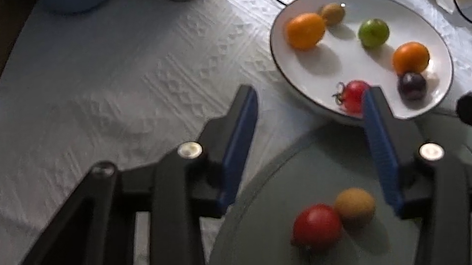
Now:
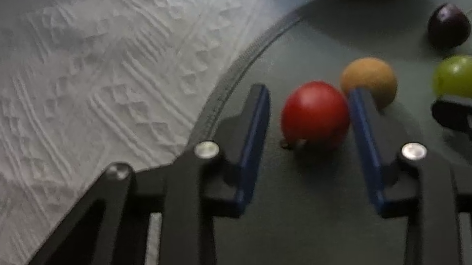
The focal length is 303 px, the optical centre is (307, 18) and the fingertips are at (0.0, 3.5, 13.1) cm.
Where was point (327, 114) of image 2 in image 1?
[326, 229]
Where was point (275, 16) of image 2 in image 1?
[291, 137]
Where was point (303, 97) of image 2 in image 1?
[309, 215]
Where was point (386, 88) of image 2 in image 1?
[367, 215]
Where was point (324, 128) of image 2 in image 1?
[324, 239]
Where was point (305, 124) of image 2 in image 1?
[310, 236]
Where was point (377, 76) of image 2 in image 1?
[360, 207]
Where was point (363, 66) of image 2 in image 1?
[351, 197]
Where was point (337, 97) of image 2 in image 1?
[334, 217]
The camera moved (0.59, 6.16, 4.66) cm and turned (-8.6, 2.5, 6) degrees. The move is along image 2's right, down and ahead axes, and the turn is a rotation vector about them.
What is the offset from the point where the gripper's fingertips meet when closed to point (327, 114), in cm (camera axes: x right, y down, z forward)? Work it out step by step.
Same point in image 1: (326, 229)
Lens distortion: too large to triangulate
Depth ≈ 11.4 cm
Right of the camera = (x − centre x) × depth ÷ focal length = (327 − 307) × 11.4 ÷ 303 = 0.8 cm
Down from the camera = (y − centre y) × depth ÷ focal length = (114 − 18) × 11.4 ÷ 303 = 3.6 cm
Offset = (right, down, depth) − fingertips = (0.8, 3.6, 11.4) − (0.0, 3.5, 13.1) = (0.8, 0.1, -1.7) cm
If I closed now, would that point be between the fingertips? yes
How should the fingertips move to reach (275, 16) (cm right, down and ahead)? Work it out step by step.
Same point in image 1: (291, 137)
Lens distortion: too large to triangulate
Depth ≈ 19.0 cm
Right of the camera = (x − centre x) × depth ÷ focal length = (275 − 307) × 19.0 ÷ 303 = -2.0 cm
Down from the camera = (y − centre y) × depth ÷ focal length = (16 − 18) × 19.0 ÷ 303 = -0.1 cm
Offset = (right, down, depth) − fingertips = (-2.0, -0.1, 19.0) − (0.0, 3.5, 13.1) = (-2.0, -3.6, 5.9) cm
If I closed now, would that point be between the fingertips? no
